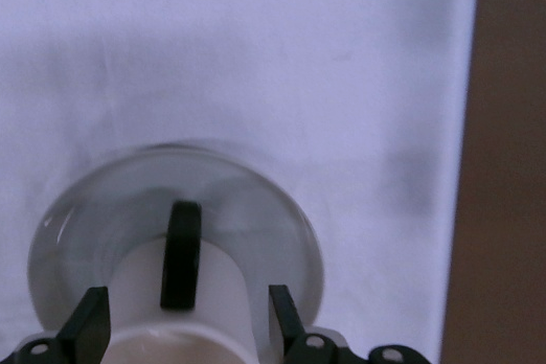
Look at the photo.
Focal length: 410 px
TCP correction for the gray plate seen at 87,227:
6.6 centimetres left; 0.6 centimetres up
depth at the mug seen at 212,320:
19.0 centimetres
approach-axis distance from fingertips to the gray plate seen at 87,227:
8.5 centimetres
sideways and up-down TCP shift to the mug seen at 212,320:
1.0 centimetres right; 2.1 centimetres down
